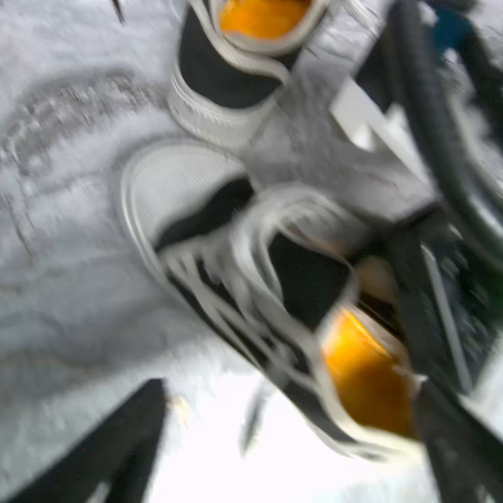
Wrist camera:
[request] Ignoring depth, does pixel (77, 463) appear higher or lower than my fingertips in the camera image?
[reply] lower
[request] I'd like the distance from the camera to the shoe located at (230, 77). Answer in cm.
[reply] 17.3 cm
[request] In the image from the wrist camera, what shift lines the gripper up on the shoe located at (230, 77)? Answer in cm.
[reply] left: 3.8 cm, up: 9.2 cm
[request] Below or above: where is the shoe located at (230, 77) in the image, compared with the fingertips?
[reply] above
